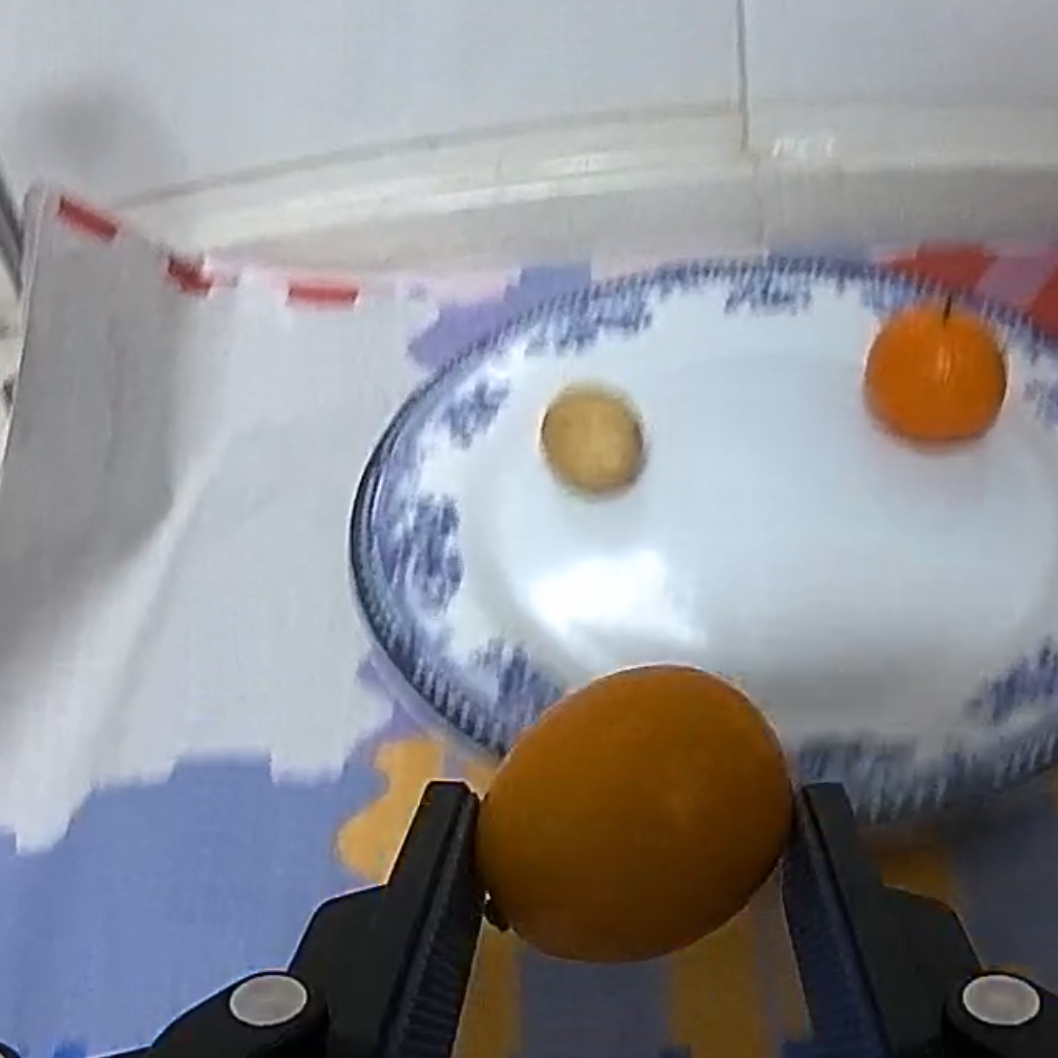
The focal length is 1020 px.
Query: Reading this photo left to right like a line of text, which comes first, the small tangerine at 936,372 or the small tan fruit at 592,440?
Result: The small tan fruit.
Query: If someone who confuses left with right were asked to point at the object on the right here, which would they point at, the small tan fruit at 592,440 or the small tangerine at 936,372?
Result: The small tan fruit.
